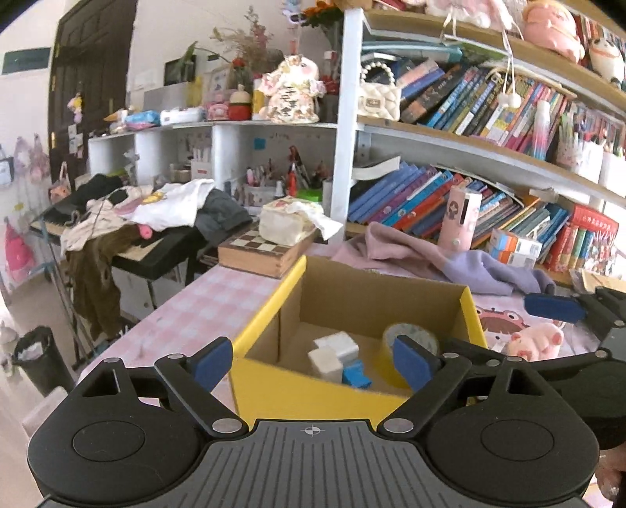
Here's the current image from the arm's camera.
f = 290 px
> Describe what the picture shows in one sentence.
A dark gripper faces an open box with a few small items inside on a checked tablecloth, in a cluttered room with full bookshelves and a table piled with clothes.
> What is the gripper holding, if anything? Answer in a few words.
Nothing, it is empty
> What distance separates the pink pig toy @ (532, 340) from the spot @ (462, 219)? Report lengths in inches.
13.2 inches
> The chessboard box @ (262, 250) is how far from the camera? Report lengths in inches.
22.4 inches
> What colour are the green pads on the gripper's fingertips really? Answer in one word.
Blue
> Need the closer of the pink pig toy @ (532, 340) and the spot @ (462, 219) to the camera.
the pink pig toy
